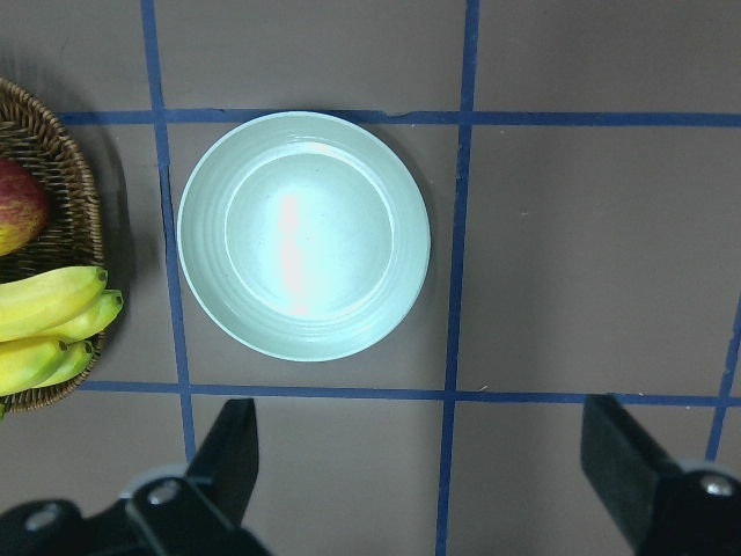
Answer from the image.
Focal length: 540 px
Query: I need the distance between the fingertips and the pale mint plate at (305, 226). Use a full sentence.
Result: The separation between the fingertips and the pale mint plate measures 29.5 cm.
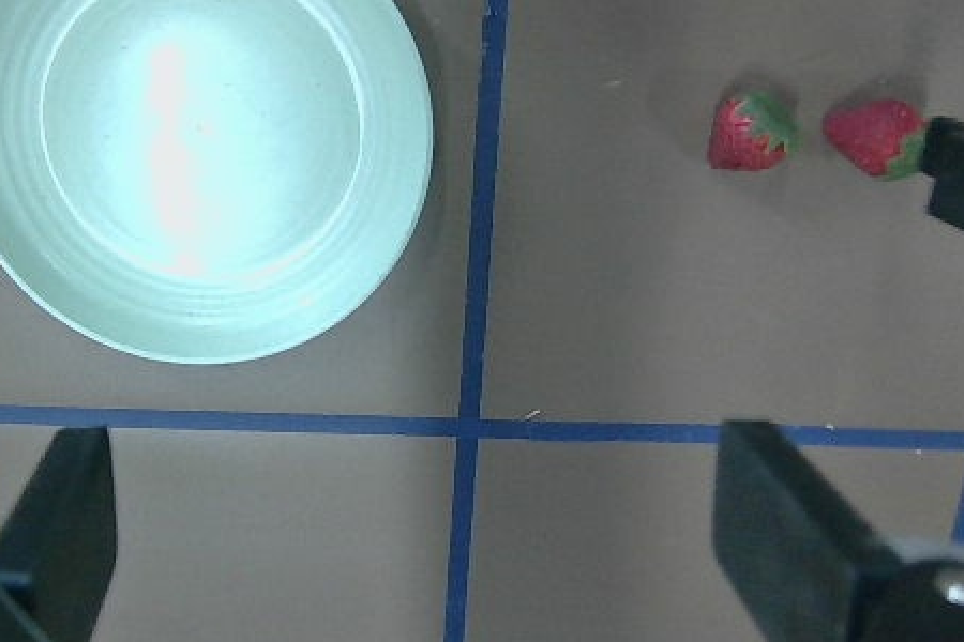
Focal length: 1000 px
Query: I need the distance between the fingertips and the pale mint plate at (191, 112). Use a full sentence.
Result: The separation between the fingertips and the pale mint plate measures 28.3 cm.
